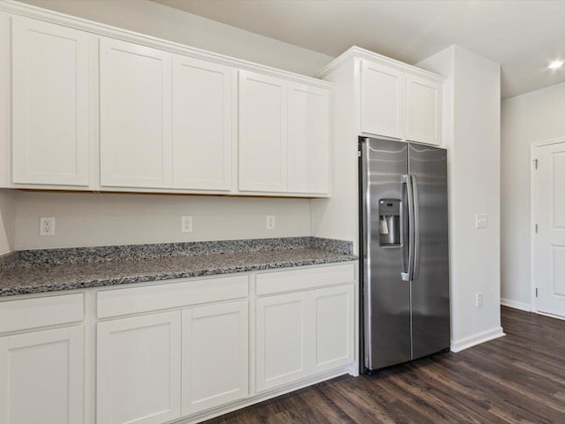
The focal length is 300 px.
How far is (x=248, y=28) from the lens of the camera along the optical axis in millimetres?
2563

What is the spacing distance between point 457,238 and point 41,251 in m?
3.23

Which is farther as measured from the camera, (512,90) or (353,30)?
(512,90)

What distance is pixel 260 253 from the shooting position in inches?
97.5

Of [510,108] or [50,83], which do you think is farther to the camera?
[510,108]

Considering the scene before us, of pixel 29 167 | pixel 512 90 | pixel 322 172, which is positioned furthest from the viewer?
pixel 512 90

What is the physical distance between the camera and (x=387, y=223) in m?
2.45

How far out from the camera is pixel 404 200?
244 centimetres

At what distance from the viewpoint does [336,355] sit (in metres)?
2.25

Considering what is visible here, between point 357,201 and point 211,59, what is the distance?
1460 mm

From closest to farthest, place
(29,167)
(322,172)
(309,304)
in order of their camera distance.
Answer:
(29,167), (309,304), (322,172)

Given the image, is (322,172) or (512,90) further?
(512,90)

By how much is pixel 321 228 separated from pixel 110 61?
1.96 metres

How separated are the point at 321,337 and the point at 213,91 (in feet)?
6.19

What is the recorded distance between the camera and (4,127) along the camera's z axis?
1.59 meters

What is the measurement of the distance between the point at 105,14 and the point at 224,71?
0.91 meters

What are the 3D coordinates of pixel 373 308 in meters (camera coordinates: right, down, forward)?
(0.69, 0.73, 2.31)

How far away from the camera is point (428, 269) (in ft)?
8.46

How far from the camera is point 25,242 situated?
185cm

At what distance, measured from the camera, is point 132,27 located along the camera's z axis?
2183mm

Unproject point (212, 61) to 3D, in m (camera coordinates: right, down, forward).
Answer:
(-0.48, -1.04, 2.10)

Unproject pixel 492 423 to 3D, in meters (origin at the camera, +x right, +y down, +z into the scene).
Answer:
(1.24, 1.25, 1.81)

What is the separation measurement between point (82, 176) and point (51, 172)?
15 centimetres
